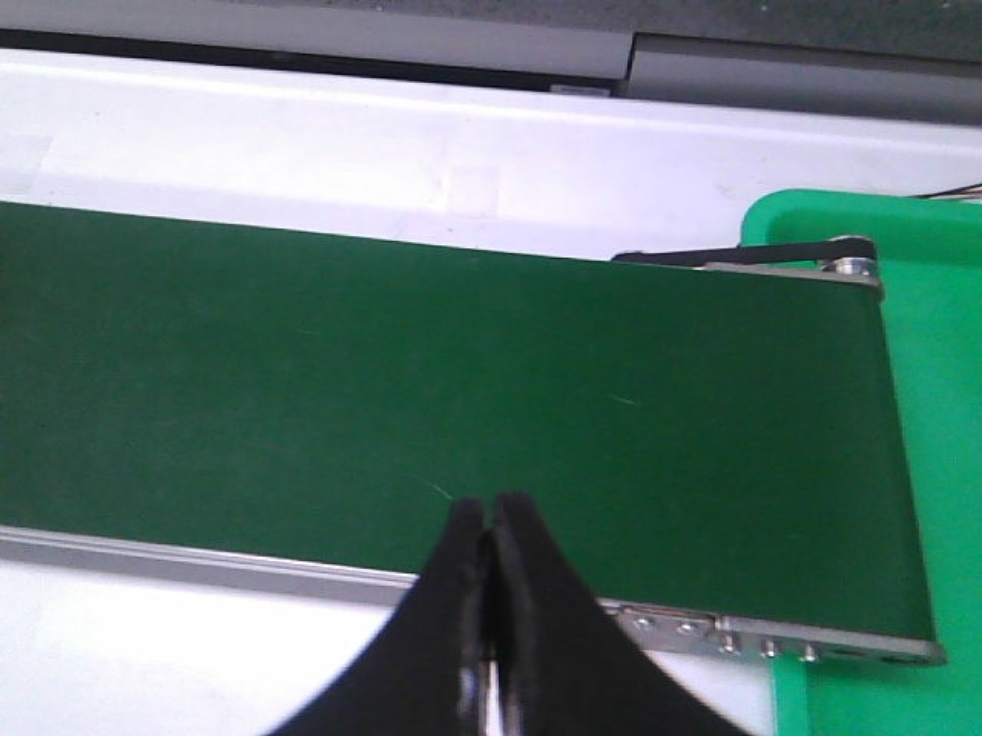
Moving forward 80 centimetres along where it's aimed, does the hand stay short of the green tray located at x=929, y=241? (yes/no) No.
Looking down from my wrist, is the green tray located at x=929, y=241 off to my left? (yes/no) No.
